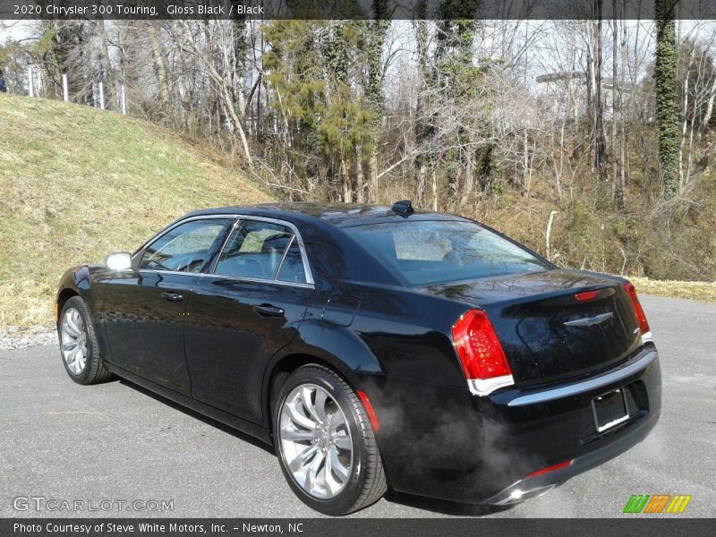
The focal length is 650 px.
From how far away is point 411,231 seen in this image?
13.1ft

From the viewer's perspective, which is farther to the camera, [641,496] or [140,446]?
[140,446]

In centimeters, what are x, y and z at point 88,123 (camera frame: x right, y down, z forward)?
(-989, -530, 2366)

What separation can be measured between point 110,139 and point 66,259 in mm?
10682

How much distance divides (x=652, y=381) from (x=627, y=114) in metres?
34.5

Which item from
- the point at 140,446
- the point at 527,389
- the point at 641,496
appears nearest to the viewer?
the point at 527,389

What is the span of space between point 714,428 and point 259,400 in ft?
10.3

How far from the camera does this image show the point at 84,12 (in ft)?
114

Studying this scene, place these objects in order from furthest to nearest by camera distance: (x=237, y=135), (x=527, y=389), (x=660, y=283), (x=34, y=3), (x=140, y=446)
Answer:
1. (x=34, y=3)
2. (x=237, y=135)
3. (x=660, y=283)
4. (x=140, y=446)
5. (x=527, y=389)

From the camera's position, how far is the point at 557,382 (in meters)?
2.98

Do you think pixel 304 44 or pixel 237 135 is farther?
pixel 237 135

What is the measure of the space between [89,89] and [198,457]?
3657cm

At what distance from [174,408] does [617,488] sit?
3.18 m

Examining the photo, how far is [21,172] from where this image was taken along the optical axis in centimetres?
1775

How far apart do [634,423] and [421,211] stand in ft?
6.30

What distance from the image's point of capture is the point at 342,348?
319 cm

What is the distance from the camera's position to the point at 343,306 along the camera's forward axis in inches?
130

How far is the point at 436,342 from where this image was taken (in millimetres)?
2914

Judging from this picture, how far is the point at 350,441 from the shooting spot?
10.3ft

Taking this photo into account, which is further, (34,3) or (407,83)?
(34,3)

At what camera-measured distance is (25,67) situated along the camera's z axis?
4231 cm

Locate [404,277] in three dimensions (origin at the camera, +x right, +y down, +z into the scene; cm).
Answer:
(24, 4, 335)

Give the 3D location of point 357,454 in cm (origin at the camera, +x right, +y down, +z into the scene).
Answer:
(0, 89, 311)
